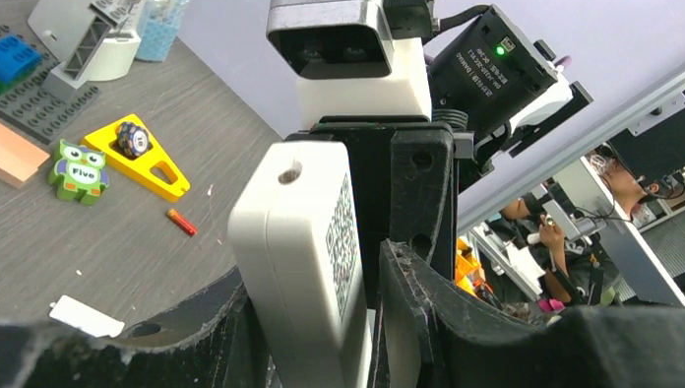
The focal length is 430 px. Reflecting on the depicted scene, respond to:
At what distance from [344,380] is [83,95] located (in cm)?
56.7

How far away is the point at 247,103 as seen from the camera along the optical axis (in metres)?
0.869

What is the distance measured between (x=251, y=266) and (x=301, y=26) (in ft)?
0.302

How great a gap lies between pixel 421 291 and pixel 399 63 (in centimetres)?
10.9

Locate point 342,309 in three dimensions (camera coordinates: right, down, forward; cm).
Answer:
(0.0, 2.9, 10.7)

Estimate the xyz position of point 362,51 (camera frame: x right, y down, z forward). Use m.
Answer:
(0.008, -0.053, 0.160)

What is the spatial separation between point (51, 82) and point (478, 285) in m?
1.026

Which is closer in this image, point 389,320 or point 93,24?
point 389,320

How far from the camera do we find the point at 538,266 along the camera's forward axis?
1.542m

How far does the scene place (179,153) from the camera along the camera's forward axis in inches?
24.41

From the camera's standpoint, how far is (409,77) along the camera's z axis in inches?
6.87

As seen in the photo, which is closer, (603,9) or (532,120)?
(532,120)

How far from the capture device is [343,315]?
4.31 inches

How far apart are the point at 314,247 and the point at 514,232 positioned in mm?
1594

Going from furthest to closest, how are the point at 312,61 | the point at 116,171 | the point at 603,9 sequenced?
the point at 603,9 → the point at 116,171 → the point at 312,61

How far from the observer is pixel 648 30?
2.366 feet

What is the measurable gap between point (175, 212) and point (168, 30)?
0.322 meters

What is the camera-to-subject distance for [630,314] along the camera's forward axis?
0.116 ft

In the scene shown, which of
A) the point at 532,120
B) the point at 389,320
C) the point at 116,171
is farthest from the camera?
the point at 116,171

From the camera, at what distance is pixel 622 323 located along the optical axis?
35 millimetres

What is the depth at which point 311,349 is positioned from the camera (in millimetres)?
110

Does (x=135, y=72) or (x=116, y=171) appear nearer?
(x=116, y=171)

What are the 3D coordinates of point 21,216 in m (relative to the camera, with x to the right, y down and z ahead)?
(-0.307, 0.021, 0.403)
